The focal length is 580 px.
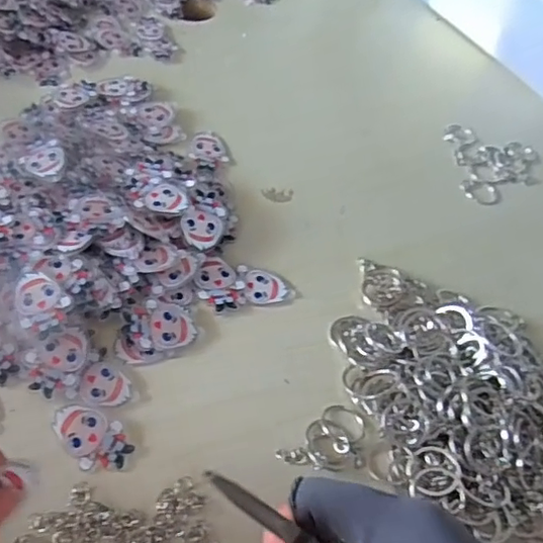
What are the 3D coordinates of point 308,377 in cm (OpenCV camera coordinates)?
(1.9, 6.3, 34.6)

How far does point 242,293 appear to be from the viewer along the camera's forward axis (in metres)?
0.37

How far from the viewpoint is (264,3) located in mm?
620

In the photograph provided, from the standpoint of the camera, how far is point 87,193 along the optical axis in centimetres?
37.5

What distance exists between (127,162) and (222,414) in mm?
194

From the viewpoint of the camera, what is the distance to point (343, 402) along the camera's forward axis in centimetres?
34.0

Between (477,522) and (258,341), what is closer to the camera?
(477,522)

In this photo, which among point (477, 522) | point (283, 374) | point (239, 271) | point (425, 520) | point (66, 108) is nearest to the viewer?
point (425, 520)

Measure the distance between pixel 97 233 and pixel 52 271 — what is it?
0.04 m

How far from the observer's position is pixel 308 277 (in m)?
0.39

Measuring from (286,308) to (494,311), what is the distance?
13.3 cm

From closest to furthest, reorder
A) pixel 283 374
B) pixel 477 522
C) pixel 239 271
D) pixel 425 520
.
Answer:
1. pixel 425 520
2. pixel 477 522
3. pixel 283 374
4. pixel 239 271

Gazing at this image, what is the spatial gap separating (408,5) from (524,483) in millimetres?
514

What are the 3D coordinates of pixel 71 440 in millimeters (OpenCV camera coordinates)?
(-105, 89, 286)

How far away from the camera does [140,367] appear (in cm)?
32.4

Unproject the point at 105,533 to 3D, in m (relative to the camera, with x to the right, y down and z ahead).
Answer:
(-0.080, 0.127, 0.262)

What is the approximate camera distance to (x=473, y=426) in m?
0.32

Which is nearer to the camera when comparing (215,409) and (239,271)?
(215,409)

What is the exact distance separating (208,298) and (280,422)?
8.9cm

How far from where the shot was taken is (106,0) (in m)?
0.55

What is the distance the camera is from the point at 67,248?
1.117ft

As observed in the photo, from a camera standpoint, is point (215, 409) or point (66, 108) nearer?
point (215, 409)

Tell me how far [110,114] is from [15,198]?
11.8cm
